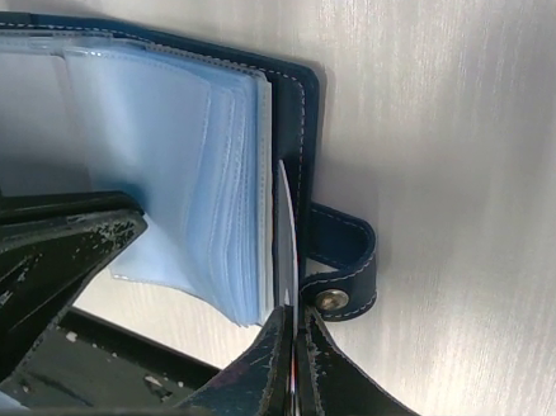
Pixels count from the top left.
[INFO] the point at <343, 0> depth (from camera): 12 centimetres
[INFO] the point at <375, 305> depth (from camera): 16 centimetres
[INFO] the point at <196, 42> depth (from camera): 15 centimetres
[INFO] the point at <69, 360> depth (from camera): 31 centimetres
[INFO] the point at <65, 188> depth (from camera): 20 centimetres
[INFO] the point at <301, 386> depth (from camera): 9 centimetres
